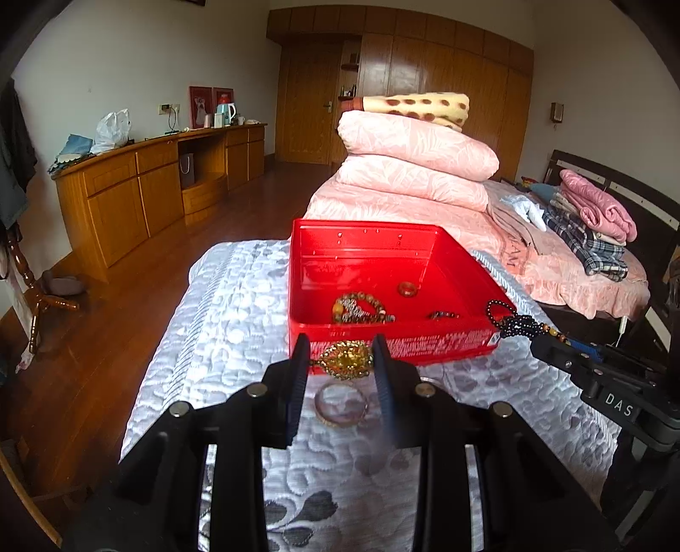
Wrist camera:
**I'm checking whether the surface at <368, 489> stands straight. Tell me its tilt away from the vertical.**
about 90 degrees

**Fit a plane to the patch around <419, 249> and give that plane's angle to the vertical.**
about 2 degrees

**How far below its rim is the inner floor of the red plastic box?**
about 7 centimetres

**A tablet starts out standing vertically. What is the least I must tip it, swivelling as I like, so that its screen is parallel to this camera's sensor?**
about 33 degrees

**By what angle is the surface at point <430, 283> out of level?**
about 2 degrees

